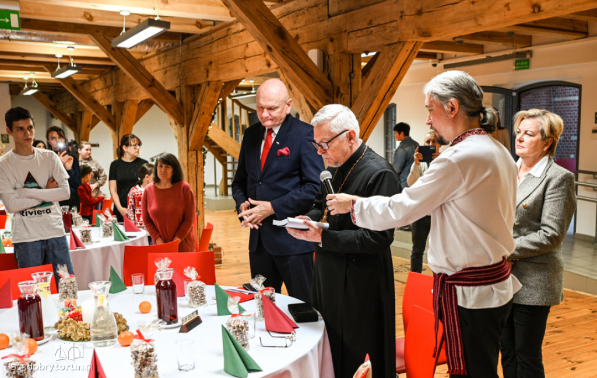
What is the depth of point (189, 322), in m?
2.236
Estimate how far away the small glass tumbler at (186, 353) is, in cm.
180.0
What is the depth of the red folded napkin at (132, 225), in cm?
502.7
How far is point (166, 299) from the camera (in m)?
2.266
